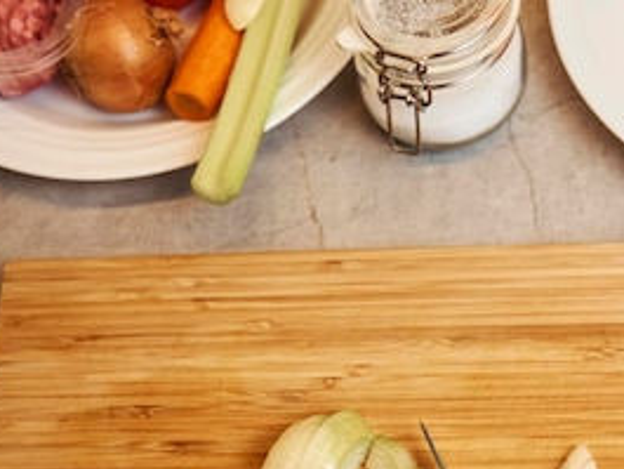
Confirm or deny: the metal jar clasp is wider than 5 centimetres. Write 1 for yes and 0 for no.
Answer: 0
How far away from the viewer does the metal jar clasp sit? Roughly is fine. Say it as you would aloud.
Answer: eighty-five centimetres
